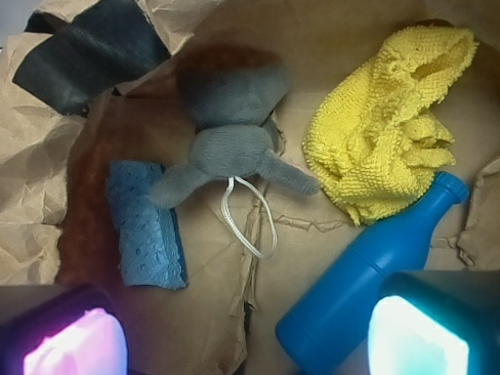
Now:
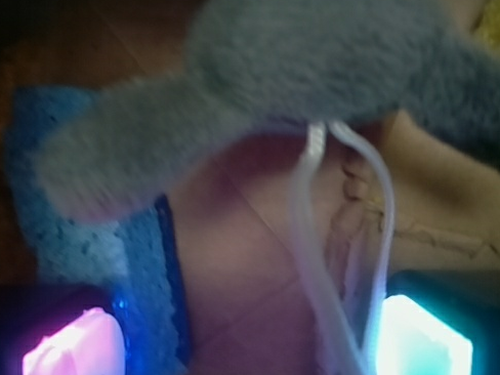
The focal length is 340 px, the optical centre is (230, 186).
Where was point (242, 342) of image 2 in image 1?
[210, 273]
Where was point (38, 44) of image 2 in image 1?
[111, 136]
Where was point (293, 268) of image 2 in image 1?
[231, 237]
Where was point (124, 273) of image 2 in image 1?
[160, 236]
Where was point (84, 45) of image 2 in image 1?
[135, 138]
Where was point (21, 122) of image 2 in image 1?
[114, 175]
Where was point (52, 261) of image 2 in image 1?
[128, 233]
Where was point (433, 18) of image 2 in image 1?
[262, 146]
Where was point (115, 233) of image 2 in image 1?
[156, 220]
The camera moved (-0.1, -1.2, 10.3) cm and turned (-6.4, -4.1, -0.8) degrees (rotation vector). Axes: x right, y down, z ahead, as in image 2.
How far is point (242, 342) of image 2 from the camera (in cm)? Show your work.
In image 1: (210, 273)
Lens distortion: small
With the camera's turn undone = (210, 273) rotated by (6.4, 4.1, 0.8) degrees = (234, 233)
Disparity in y = 233 - 342 = -109 px
Pixels from centre = 233 - 186 = 47 px
Depth = (focal length * move down - pixels from centre * move ahead) / disparity = (340 * (-1.2) - 47 * 10.3) / (-109) = (-408 - 484.1) / (-109) = -892.1 / (-109) = 8.2 cm
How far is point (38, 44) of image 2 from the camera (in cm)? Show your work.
In image 1: (111, 136)
Lens distortion: too large to triangulate
Depth ≈ 8.9 cm
